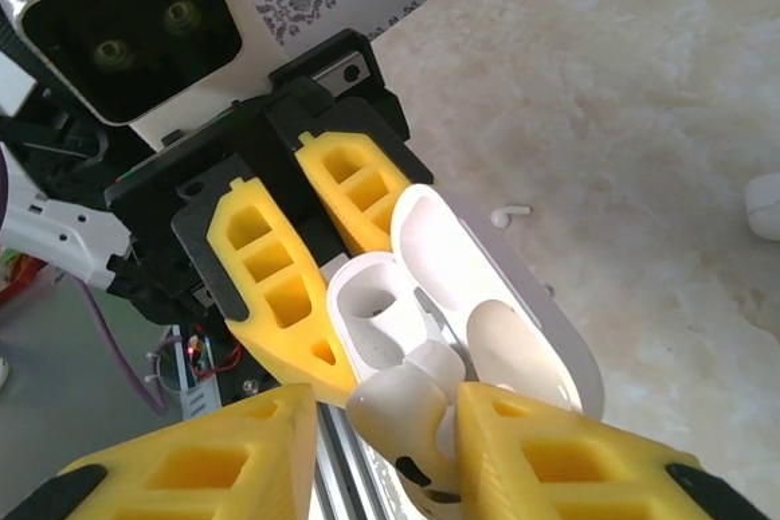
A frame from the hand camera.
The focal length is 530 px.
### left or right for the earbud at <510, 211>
right

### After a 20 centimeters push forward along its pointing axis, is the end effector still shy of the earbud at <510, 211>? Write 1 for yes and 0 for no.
1

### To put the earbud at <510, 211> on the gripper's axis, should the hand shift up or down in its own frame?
down

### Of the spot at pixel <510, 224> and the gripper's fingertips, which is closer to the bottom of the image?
the gripper's fingertips

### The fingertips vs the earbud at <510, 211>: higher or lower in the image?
lower

